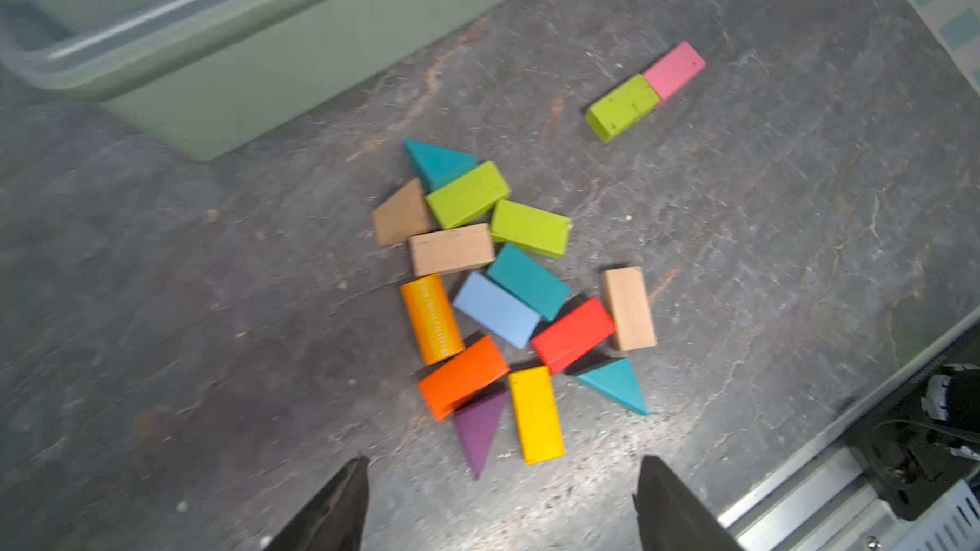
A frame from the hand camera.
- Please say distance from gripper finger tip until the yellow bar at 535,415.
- 0.167 m
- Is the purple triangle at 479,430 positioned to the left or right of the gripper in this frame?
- left
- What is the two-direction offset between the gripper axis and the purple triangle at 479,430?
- left: 0.013 m and down: 0.103 m
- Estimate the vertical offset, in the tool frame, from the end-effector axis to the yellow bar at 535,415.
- down: 0.108 m
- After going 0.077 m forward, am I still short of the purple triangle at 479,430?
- yes
